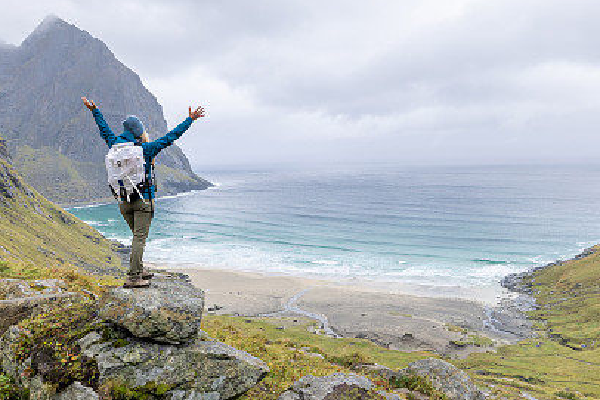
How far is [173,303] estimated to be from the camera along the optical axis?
36.0 feet

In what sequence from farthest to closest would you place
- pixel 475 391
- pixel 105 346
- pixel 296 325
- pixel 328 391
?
pixel 296 325, pixel 475 391, pixel 328 391, pixel 105 346

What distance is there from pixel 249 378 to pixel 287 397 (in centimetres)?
168

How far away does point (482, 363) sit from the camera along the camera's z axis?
157ft

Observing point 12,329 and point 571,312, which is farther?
point 571,312

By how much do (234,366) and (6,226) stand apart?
8516cm

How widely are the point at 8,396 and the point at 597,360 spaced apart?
199 ft

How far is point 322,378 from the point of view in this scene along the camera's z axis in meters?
12.9

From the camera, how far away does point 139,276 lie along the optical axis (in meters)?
12.0

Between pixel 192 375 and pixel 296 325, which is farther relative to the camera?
pixel 296 325

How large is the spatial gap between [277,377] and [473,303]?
7411cm

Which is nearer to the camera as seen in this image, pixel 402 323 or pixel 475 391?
pixel 475 391

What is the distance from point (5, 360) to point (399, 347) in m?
51.2

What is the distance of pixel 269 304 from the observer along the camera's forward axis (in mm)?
76729

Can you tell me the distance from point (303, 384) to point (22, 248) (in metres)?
68.5

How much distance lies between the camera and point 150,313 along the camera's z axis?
34.4ft

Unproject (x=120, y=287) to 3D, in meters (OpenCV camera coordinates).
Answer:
(-4.33, 2.09, 11.72)

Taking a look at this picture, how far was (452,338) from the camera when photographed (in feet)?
192

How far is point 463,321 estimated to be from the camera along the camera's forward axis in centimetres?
6855

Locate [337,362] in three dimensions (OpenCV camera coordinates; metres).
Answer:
(2.07, 7.61, 21.25)

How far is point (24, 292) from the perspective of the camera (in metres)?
14.3

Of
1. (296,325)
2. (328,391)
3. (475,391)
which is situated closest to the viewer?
(328,391)

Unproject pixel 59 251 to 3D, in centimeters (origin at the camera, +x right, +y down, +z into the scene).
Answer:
(-4232, 866, 8578)
